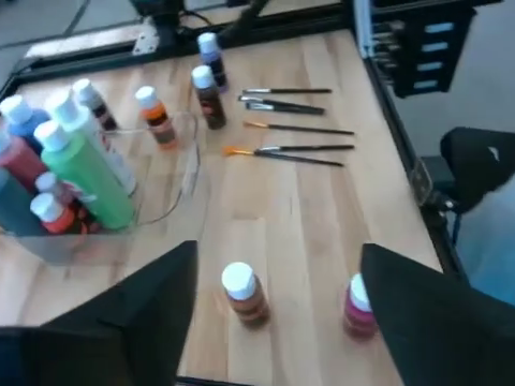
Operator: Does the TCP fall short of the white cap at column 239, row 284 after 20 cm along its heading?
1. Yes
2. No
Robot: 2.
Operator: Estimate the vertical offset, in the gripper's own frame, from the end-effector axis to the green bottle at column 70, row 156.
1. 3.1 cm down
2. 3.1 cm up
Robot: 1.
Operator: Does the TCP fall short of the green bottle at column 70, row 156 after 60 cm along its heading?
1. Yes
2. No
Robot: 2.
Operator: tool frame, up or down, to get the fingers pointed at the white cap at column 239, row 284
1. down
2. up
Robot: 1.
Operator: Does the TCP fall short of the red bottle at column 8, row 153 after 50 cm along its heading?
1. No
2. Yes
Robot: 1.
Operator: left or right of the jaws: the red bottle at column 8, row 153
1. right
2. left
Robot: 2.
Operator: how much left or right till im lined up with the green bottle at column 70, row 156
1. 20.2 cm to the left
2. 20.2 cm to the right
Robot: 1.
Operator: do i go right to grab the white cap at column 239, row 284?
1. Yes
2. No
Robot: 2.
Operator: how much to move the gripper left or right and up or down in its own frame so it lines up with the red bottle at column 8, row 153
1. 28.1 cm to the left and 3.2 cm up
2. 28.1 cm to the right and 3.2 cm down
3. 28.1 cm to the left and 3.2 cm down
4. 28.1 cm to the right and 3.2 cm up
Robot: 3.
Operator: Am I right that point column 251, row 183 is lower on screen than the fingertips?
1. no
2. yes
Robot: 1.
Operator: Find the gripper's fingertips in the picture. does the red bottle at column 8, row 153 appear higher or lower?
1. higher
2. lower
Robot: 1.
